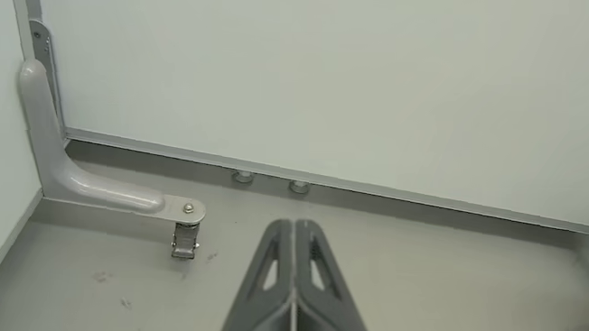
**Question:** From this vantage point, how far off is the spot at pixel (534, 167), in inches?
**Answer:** 27.7

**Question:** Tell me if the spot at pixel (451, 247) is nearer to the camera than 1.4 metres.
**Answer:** yes

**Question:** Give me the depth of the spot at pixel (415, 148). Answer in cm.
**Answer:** 68.1

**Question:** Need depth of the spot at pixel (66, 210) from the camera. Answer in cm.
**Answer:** 63.3

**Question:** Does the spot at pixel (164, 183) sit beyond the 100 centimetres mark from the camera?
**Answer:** no

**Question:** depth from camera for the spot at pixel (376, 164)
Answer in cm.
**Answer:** 70.0

